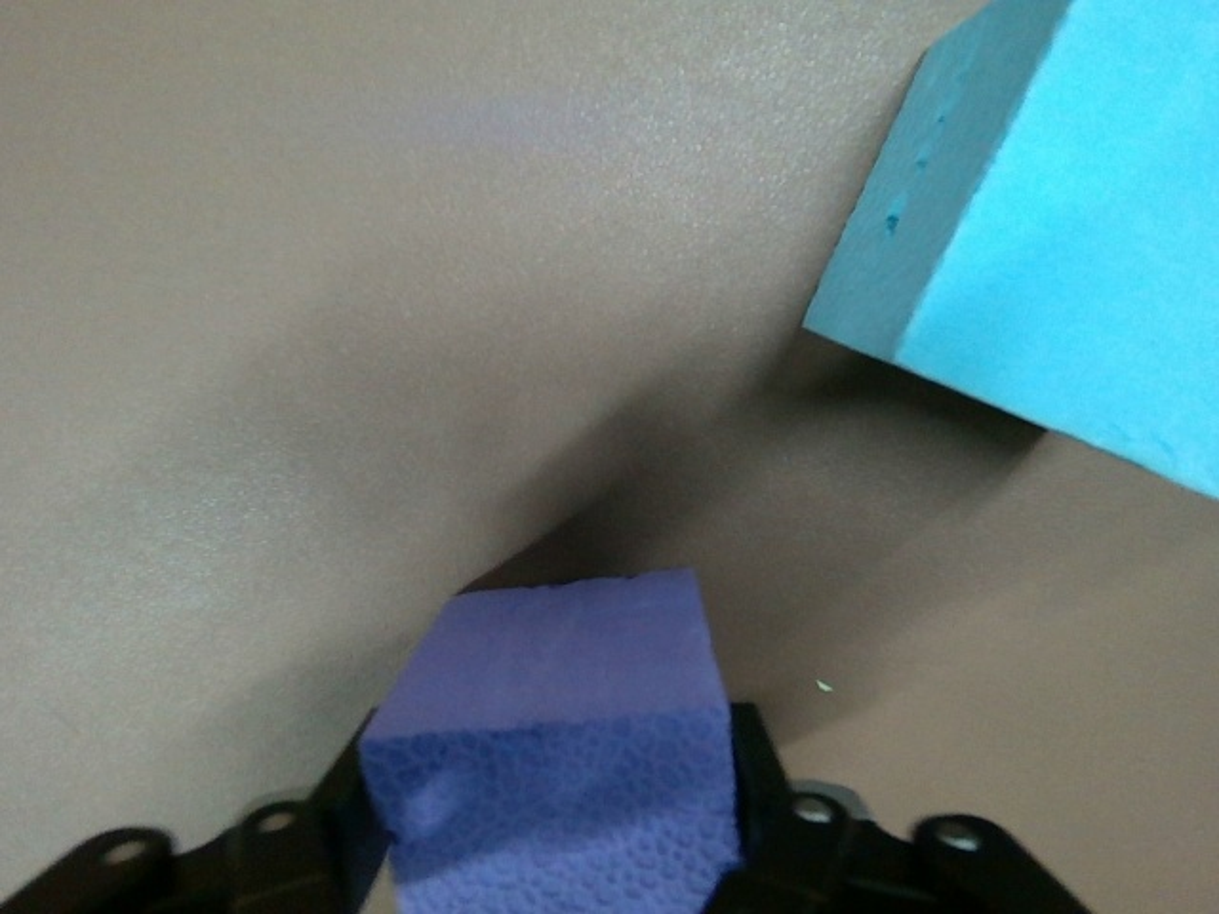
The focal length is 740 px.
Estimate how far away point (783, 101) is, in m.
0.144
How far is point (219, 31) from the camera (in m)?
0.143
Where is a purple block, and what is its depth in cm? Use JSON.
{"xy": [547, 747], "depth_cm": 11.3}
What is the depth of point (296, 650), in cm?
17.7
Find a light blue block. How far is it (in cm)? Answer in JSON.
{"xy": [1025, 258], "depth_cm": 9.5}
